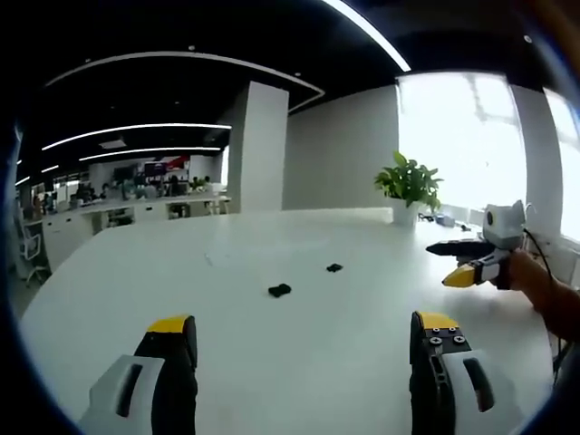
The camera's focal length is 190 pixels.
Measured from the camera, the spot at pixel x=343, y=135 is 100.6in away.
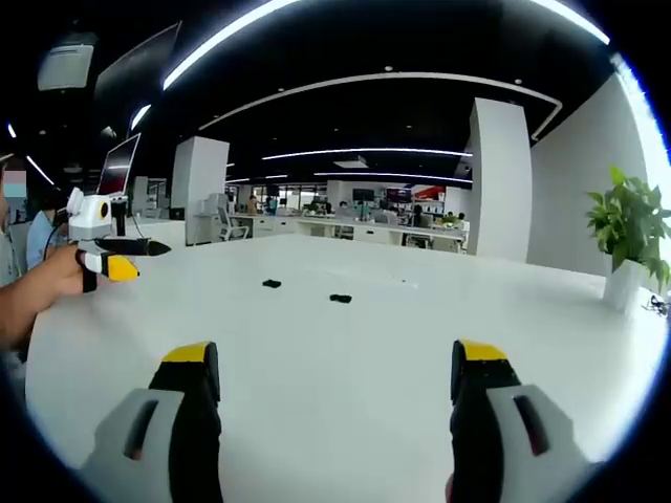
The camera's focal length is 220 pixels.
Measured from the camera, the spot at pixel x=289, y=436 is 3.9in away.
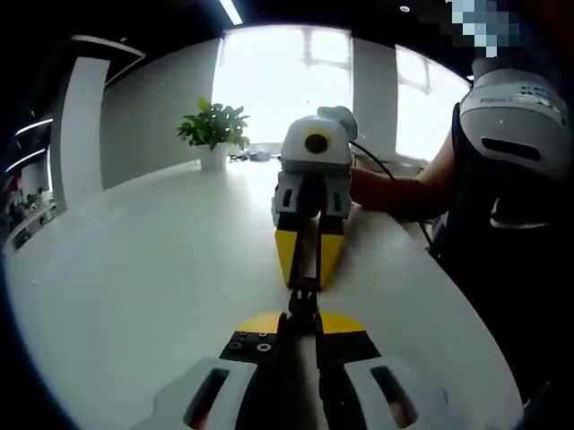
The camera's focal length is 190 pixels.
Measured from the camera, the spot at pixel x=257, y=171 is 29.2in away.
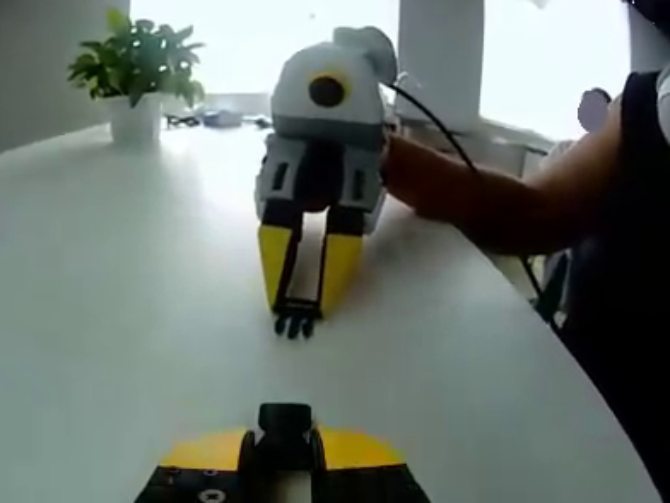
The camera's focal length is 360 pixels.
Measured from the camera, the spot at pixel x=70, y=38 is 63.4in away.
